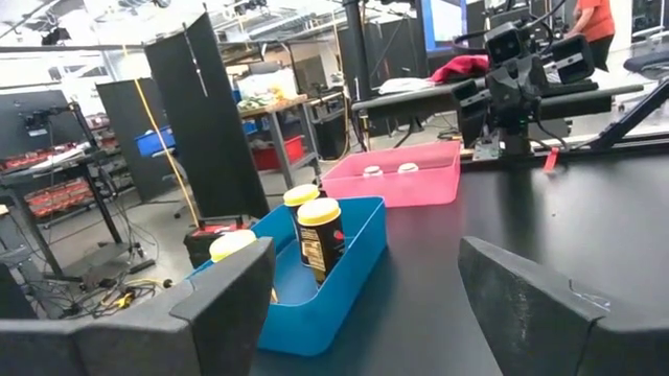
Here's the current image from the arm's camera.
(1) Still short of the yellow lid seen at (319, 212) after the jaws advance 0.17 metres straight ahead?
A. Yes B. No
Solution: A
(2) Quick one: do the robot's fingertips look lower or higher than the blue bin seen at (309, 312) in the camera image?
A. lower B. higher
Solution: B
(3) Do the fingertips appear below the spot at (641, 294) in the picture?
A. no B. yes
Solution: A
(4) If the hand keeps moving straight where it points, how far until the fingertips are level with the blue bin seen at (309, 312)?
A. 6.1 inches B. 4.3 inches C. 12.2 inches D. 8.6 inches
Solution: A
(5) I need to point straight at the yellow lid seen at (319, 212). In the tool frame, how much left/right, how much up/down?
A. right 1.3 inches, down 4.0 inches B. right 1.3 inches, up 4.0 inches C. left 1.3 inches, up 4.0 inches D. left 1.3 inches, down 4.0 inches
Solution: D
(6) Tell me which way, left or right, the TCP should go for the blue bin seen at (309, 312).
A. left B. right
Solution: A
